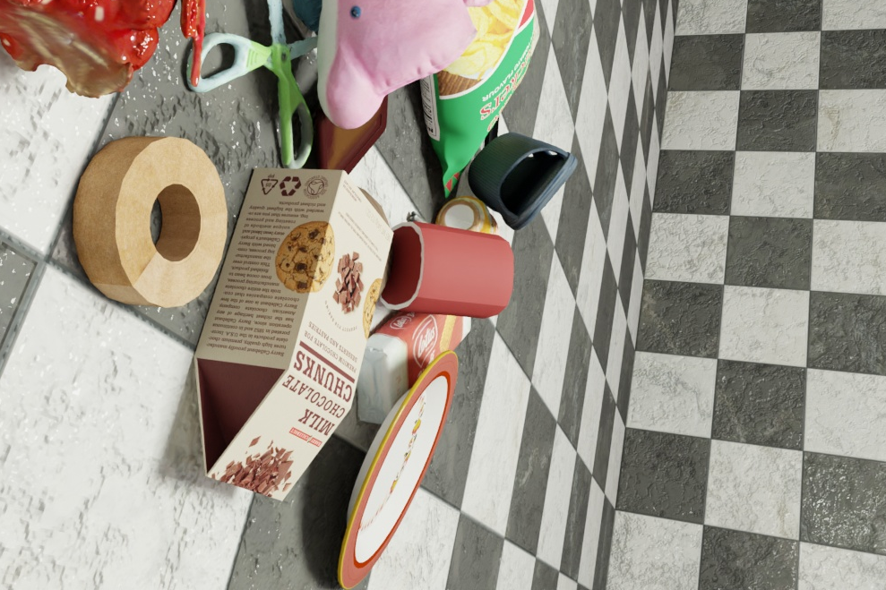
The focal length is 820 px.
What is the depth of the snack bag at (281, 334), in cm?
55.7
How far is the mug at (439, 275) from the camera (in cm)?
76.7
